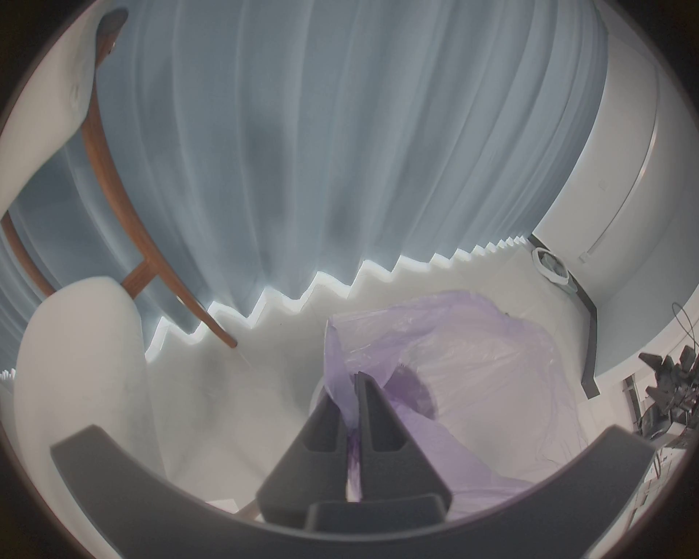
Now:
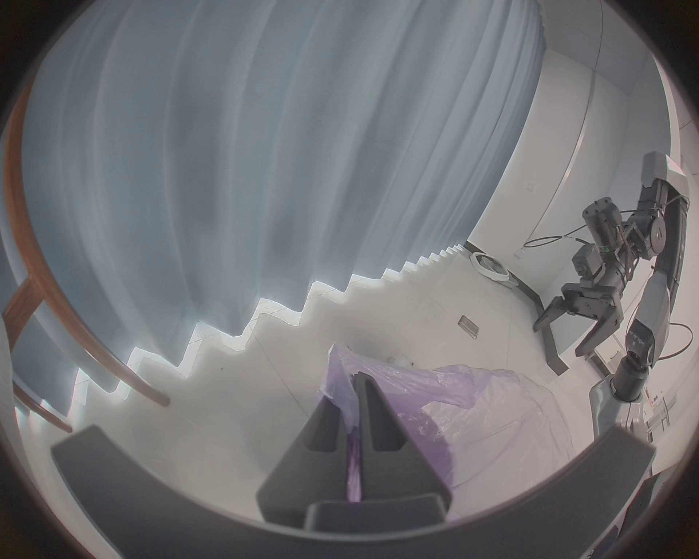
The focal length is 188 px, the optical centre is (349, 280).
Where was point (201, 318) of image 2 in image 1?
[269, 284]
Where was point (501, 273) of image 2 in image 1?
[561, 275]
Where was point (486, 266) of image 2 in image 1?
[546, 265]
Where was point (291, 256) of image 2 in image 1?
[344, 240]
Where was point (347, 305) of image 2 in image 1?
[392, 285]
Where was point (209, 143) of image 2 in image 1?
[276, 160]
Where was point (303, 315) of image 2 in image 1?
[352, 289]
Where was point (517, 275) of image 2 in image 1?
[578, 280]
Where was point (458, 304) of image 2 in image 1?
[507, 301]
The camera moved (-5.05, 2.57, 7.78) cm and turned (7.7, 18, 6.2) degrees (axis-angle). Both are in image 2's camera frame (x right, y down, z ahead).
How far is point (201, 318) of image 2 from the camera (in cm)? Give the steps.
In image 1: (269, 284)
Lens distortion: too large to triangulate
Estimated depth ≈ 42.0 cm
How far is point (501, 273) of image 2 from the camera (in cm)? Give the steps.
In image 1: (561, 275)
Lens distortion: too large to triangulate
Estimated depth ≈ 148.5 cm
